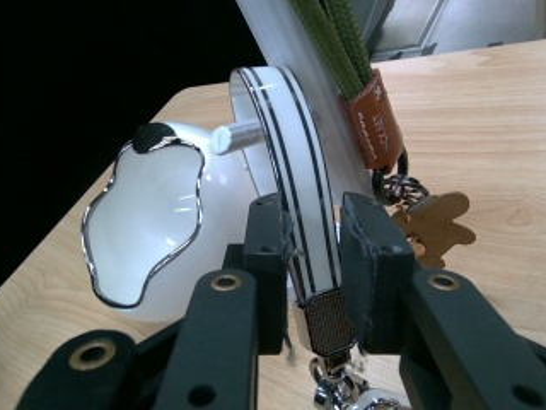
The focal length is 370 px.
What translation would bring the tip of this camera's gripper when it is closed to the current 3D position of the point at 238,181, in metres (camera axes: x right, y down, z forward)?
(-0.032, -0.020, 0.107)

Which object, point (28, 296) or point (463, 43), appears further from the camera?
point (463, 43)

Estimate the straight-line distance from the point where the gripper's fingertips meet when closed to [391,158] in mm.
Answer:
52

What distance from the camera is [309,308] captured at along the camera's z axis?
3.73 inches

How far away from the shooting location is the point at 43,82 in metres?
0.923

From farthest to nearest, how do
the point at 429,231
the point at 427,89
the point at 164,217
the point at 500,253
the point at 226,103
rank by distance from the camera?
the point at 226,103 → the point at 427,89 → the point at 164,217 → the point at 500,253 → the point at 429,231

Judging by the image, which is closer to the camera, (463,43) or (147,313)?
(147,313)

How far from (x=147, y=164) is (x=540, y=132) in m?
0.279

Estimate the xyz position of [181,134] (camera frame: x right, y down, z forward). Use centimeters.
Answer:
(-5.5, -4.3, 22.4)

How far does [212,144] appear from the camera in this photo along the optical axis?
0.267 feet

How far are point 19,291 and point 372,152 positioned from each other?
0.449m

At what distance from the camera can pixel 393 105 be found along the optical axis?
13.24 inches

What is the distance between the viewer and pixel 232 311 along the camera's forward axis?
6.2 cm

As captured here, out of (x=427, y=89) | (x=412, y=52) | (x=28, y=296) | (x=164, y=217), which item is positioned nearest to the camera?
(x=164, y=217)

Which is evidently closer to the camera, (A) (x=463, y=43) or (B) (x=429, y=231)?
(B) (x=429, y=231)

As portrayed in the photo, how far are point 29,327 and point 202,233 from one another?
286 mm

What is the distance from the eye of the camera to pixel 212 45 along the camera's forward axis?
4.310 ft

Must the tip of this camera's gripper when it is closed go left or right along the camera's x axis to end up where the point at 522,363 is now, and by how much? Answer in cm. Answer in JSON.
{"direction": "right", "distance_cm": 2.3}

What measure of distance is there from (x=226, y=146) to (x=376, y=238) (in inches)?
1.49

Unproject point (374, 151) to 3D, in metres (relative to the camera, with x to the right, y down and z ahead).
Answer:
(0.038, -0.020, 0.137)

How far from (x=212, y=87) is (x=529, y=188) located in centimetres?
44.4

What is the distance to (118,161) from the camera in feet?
0.912

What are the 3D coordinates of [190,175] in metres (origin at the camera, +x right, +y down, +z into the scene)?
(-0.063, -0.023, 0.284)

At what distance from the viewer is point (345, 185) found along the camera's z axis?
0.149 m

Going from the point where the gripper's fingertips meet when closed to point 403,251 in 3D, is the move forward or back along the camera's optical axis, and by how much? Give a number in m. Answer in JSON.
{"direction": "back", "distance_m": 0.039}

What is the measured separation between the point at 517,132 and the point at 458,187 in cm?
6.0

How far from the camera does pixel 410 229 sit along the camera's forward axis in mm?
173
